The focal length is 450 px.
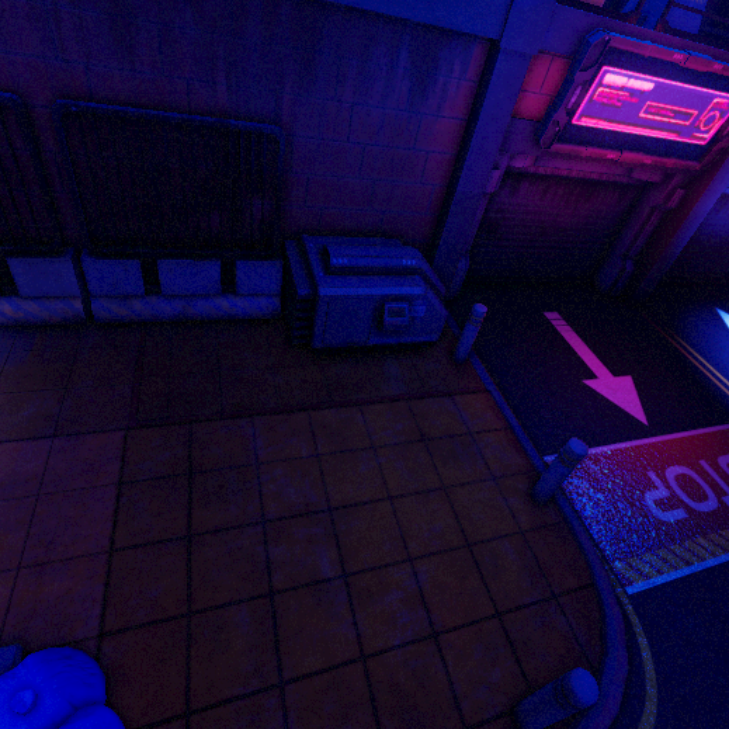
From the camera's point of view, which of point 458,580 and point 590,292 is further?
point 590,292

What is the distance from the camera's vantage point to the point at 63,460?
498 centimetres

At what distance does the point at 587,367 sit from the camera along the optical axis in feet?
26.2

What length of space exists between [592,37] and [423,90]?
7.30ft

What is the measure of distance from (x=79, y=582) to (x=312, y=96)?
227 inches

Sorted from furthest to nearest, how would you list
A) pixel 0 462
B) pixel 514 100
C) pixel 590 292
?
pixel 590 292 > pixel 514 100 > pixel 0 462

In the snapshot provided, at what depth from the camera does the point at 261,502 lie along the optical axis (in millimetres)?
4996

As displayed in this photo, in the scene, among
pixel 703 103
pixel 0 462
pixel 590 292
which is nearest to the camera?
pixel 0 462

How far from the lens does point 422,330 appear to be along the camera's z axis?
676 centimetres

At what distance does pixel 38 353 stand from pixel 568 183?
895 centimetres

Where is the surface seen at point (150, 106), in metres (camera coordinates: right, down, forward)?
(-2.50, -3.05, 5.26)

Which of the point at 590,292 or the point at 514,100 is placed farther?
the point at 590,292

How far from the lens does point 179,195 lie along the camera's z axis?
20.0 ft

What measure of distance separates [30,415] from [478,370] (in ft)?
19.2

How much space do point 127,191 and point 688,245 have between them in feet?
39.1

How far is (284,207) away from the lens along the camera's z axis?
21.5ft

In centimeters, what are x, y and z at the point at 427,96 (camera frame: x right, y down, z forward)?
(88, -369, 589)

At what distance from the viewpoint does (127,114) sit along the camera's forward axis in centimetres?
485

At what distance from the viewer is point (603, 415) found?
7137 millimetres

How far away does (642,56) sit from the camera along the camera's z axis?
563 cm

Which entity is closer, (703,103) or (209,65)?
(209,65)

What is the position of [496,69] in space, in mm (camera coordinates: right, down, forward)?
(1746, -3893, 5574)

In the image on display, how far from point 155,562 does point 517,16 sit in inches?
285
